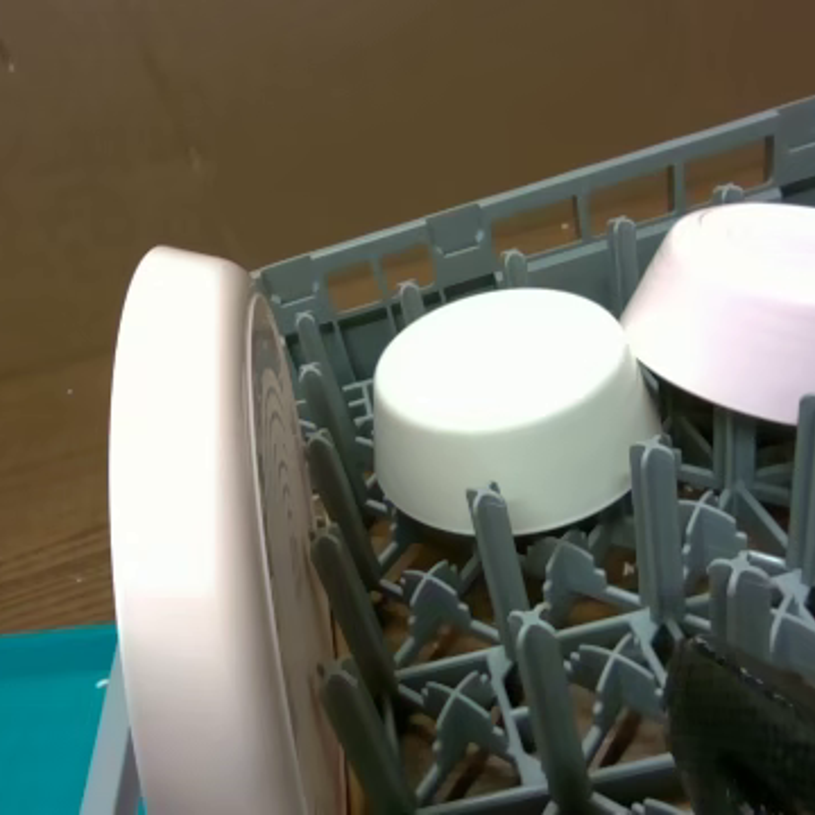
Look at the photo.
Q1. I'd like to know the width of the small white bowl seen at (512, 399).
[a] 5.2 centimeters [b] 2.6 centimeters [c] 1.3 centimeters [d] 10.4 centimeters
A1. d

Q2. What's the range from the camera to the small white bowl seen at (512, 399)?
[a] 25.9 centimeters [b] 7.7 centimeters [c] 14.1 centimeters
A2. a

